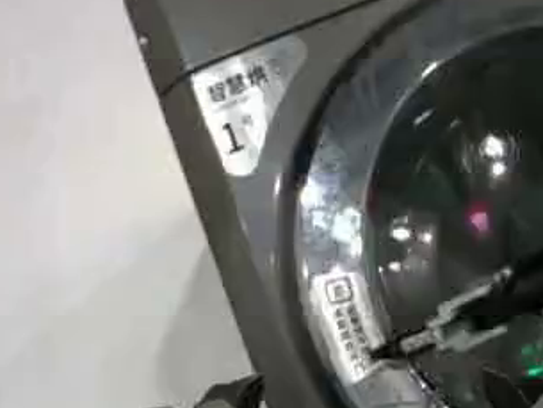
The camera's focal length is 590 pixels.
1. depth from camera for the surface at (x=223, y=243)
25.1 inches
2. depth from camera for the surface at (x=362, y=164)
23.6 inches
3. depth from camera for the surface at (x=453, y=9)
24.5 inches
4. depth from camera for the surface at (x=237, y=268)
24.7 inches
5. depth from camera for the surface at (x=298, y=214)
24.0 inches
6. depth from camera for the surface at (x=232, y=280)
24.8 inches
